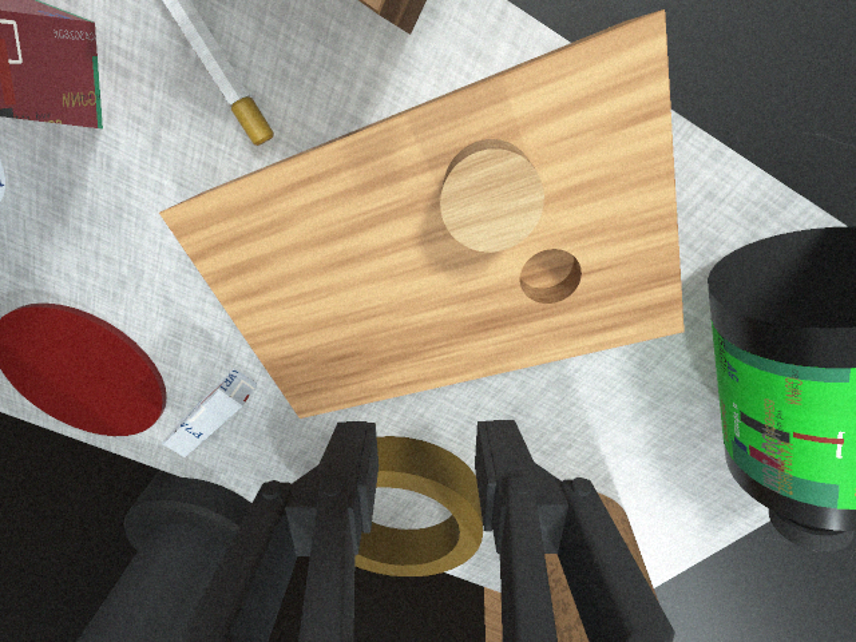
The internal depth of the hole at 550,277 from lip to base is 1.2 cm.
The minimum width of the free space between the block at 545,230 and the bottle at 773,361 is 1.1 cm.
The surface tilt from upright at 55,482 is 0 degrees.
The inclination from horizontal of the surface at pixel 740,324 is 71 degrees.
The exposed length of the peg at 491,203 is 1.8 cm.
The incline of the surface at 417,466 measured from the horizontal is 90 degrees.
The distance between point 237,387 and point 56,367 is 10.3 cm.
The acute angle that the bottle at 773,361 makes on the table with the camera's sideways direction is 67 degrees.
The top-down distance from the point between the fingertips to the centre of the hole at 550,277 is 5.7 cm.
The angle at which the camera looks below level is 58 degrees.
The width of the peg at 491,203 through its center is 2.9 cm.
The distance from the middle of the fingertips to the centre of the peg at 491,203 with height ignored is 7.2 cm.
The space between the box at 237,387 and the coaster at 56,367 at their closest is 1.0 cm.
